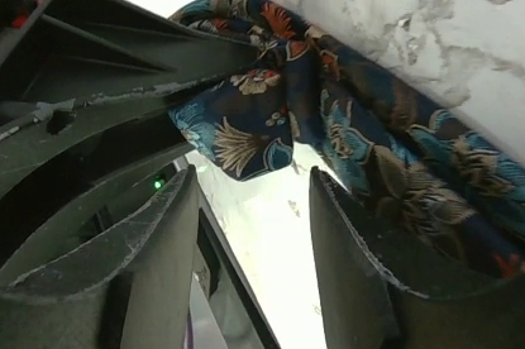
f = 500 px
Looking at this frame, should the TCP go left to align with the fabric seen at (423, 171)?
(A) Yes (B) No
B
